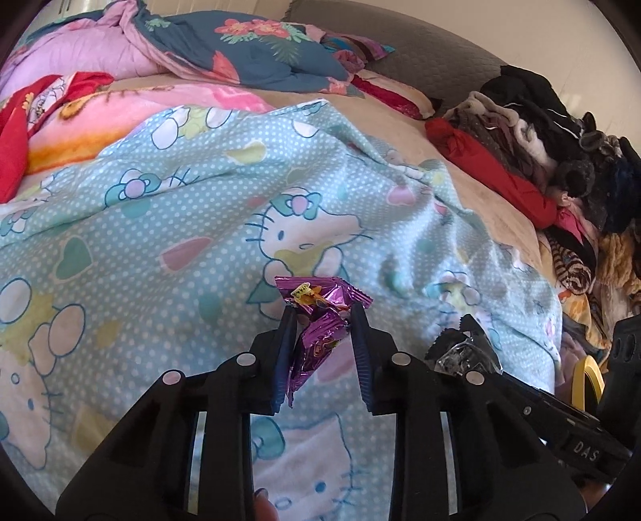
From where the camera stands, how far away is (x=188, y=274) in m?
0.120

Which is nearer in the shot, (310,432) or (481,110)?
(310,432)

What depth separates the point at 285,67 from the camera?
0.517 meters

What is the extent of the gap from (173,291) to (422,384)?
0.394 ft

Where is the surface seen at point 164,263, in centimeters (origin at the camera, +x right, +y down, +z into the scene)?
(-9.6, 0.5, 13.0)

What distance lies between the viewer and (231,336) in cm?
11.9

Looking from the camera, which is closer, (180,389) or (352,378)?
(180,389)

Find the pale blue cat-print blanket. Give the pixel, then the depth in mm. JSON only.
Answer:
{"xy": [160, 240], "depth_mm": 138}

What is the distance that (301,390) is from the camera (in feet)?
0.379

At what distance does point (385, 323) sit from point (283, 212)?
0.104m

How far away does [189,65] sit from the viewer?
0.424 meters

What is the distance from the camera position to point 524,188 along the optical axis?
562mm

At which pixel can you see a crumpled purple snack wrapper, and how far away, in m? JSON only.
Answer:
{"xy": [321, 294], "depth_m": 0.129}

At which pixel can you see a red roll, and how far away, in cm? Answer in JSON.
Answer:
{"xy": [481, 160], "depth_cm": 55.1}

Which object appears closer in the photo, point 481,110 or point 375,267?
point 375,267

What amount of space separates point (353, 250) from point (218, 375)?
12.6cm

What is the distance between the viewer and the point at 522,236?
0.430 m

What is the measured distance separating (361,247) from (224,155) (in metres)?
0.134

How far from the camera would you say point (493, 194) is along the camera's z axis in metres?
0.542

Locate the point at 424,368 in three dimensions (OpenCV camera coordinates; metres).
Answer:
(0.034, 0.037, 0.068)
